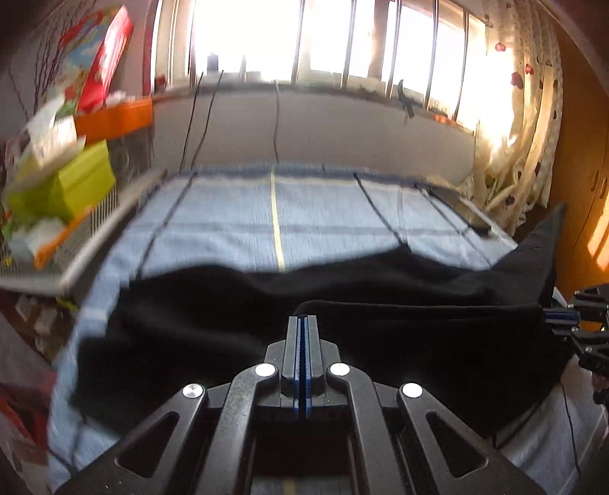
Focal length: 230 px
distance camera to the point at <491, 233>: 38 centimetres
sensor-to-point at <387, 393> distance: 7 centimetres
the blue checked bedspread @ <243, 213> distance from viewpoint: 33 centimetres
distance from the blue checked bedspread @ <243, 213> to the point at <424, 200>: 37 centimetres
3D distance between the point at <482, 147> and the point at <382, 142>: 42 centimetres
